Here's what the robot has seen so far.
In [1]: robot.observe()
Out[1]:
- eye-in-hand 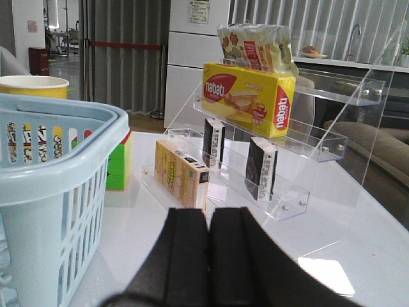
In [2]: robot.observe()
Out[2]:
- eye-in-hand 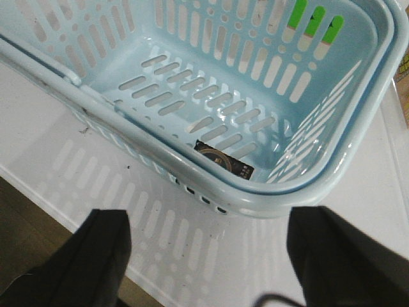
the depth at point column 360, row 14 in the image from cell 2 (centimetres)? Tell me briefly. About 27.3 cm.
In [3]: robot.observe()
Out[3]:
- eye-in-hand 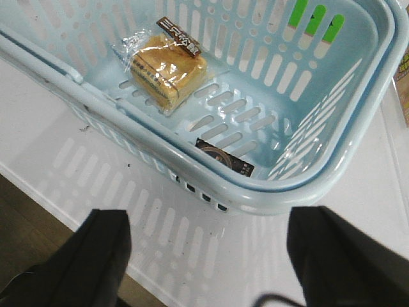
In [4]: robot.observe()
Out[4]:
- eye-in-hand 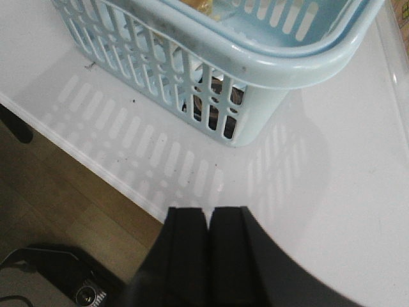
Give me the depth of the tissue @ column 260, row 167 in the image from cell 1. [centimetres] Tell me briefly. Depth: 41.0 cm.
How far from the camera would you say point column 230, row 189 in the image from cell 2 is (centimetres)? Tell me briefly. Roughly 18.1 cm from the viewpoint.
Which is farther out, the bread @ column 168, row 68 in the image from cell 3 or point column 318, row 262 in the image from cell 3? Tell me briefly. It would be the bread @ column 168, row 68 in the image from cell 3.
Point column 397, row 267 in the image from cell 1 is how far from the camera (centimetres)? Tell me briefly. Looks like 44.0 cm.
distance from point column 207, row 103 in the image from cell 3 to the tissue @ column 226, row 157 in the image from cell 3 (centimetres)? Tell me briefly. I'd say 9.6 cm.
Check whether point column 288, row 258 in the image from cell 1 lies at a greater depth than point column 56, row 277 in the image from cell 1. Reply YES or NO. NO
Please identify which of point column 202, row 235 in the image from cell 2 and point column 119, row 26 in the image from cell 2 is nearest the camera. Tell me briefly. Point column 202, row 235 in the image from cell 2, by the look of it.
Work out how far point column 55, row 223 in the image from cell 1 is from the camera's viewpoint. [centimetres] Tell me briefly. It's roughly 24.4 cm from the lens.
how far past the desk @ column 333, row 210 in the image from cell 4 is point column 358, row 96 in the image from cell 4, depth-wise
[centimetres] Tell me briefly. Roughly 6.4 cm.
